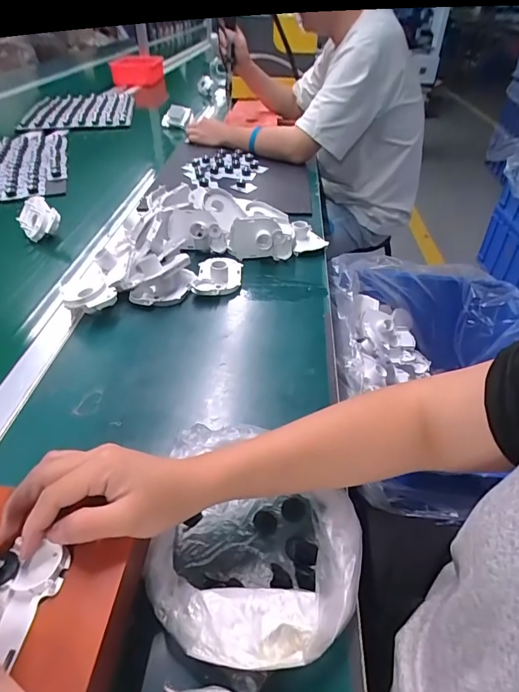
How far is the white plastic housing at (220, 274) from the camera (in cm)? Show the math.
Opposite edges: (192, 284), (241, 284)
True span ≈ 7.5 cm
Span in the image = 241 − 192 = 49 px
Focal length ≈ 420 px
Distance from the camera = focal length × true span / span in the image = 420 × 7.5 / 49 = 64.3 cm
